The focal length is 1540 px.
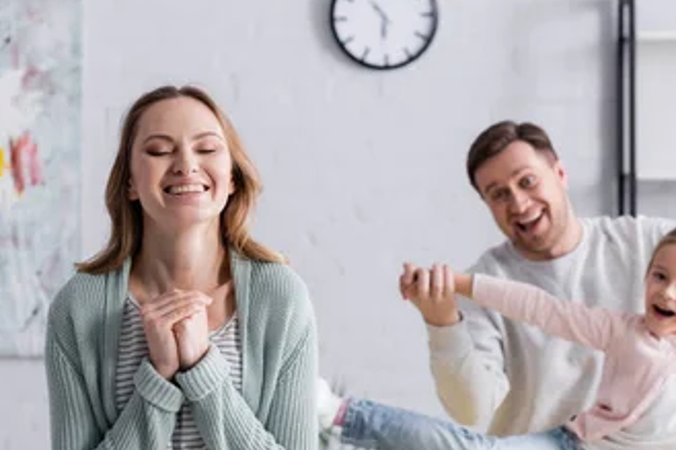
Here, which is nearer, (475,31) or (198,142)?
(198,142)

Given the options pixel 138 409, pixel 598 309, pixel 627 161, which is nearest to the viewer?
pixel 138 409

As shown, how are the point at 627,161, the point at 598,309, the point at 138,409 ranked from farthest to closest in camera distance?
the point at 627,161 > the point at 598,309 > the point at 138,409

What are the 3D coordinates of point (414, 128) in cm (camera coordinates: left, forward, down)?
(-20, 403, -25)

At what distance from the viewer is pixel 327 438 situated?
12.3 ft

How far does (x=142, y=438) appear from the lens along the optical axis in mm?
1656

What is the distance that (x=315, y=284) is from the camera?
4.04 meters

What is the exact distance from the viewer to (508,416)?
2.54 m

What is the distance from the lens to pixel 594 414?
7.26 ft

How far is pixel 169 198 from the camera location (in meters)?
1.69

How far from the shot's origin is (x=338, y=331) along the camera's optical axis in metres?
4.04

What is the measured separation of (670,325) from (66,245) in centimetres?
223

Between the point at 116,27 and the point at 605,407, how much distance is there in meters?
2.21

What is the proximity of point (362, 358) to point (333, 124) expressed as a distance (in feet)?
2.04

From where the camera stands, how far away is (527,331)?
8.26 feet

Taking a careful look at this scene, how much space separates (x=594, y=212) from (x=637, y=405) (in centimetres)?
185

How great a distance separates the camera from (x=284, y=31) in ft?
13.2

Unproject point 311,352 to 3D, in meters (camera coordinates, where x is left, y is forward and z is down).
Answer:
(0.03, 1.75, 0.14)

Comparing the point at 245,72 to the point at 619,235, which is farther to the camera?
the point at 245,72

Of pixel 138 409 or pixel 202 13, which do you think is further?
pixel 202 13

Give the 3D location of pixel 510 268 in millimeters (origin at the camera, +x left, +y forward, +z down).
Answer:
(-284, 2517, 71)

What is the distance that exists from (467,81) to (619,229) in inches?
60.1

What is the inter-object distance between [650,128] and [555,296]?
170 cm
